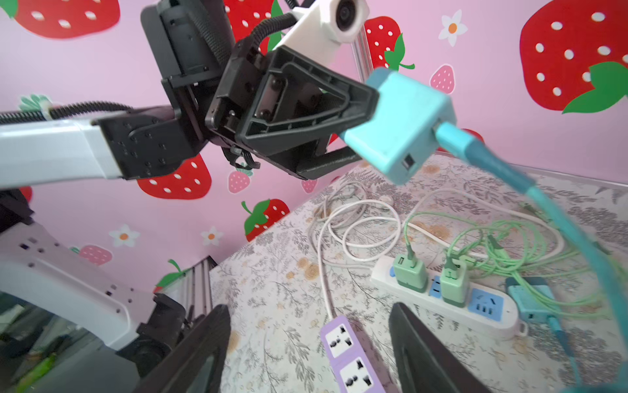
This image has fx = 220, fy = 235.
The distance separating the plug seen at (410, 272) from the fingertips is 27.2 centimetres.
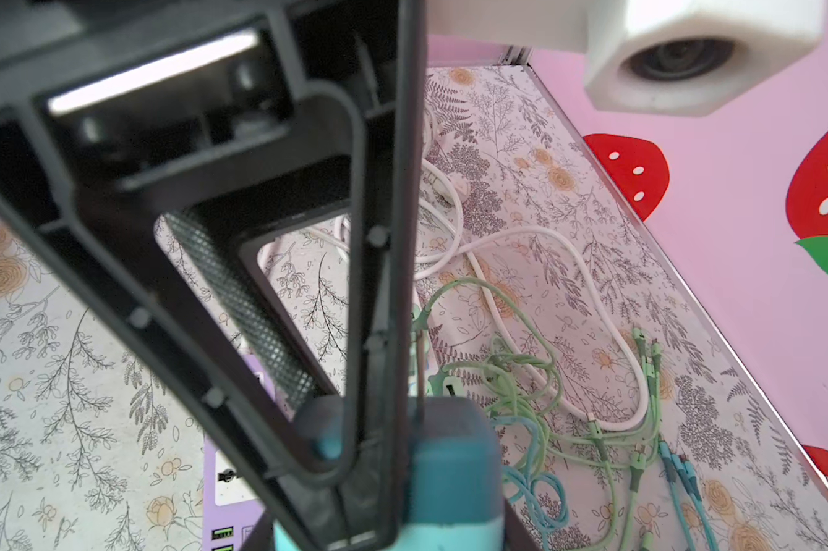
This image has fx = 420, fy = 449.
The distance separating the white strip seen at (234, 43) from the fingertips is 9.2 centimetres.
